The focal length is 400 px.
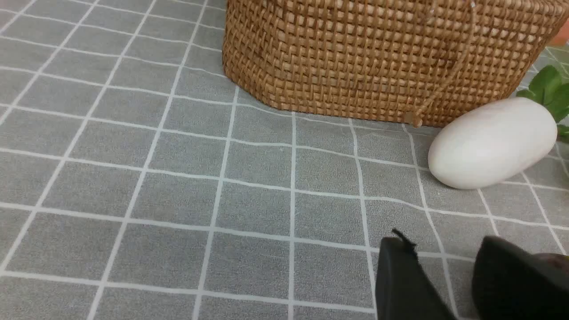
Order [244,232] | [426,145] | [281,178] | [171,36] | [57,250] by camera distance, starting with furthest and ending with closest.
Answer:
[171,36] → [426,145] → [281,178] → [244,232] → [57,250]

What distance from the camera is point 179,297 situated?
0.206m

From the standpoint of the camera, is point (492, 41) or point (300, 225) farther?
point (492, 41)

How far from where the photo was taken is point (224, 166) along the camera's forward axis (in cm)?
27.3

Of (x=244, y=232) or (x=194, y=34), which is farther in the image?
(x=194, y=34)

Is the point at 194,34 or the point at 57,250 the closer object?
the point at 57,250

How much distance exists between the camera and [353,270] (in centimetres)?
23.8

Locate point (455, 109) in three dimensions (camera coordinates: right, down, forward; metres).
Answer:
(0.143, -0.047, 0.342)

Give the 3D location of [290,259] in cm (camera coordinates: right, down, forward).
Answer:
(0.2, 5.5, 23.4)

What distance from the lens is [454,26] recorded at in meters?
0.287

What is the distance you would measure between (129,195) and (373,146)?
18.5 centimetres

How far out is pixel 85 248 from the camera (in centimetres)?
21.3

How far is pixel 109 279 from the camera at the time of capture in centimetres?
20.5

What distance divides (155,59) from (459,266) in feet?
0.925

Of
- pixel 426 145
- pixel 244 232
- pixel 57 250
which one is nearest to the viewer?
pixel 57 250

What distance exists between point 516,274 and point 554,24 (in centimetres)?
27.6

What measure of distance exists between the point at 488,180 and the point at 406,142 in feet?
0.226

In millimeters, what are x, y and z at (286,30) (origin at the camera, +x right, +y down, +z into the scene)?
(0, -94, 281)

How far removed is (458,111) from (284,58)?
16.0 centimetres

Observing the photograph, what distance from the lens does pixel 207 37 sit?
15.02 inches

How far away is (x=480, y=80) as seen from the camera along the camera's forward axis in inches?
12.70

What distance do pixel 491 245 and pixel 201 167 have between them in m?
0.196

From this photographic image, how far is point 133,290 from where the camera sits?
8.00 inches
